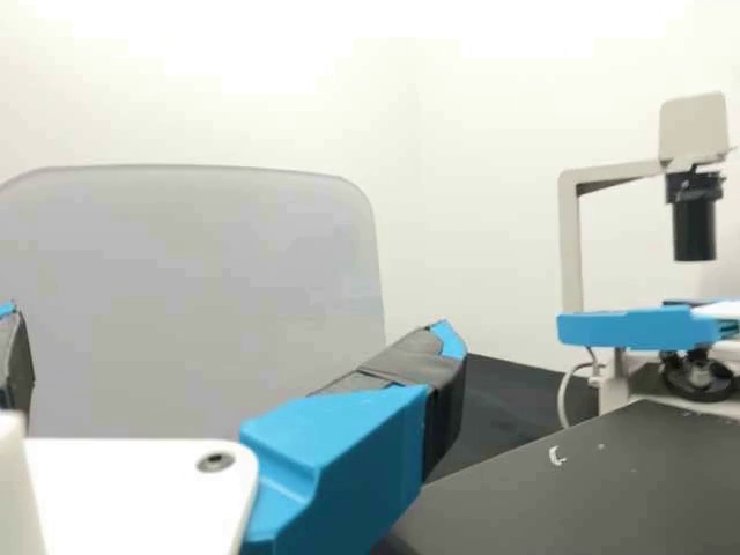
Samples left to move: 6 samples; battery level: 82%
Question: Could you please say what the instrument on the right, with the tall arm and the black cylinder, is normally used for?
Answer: Viewing very small things magnified

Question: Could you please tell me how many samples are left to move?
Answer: There are 6 samples left to move.

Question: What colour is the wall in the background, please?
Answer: White or off-white

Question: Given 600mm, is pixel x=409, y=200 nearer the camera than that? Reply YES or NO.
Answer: NO

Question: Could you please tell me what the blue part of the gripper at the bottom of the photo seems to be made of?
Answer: It seems to be made of hard plastic.

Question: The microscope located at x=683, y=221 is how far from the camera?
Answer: 593mm

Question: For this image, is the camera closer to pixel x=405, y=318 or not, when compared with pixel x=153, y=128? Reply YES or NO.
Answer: NO

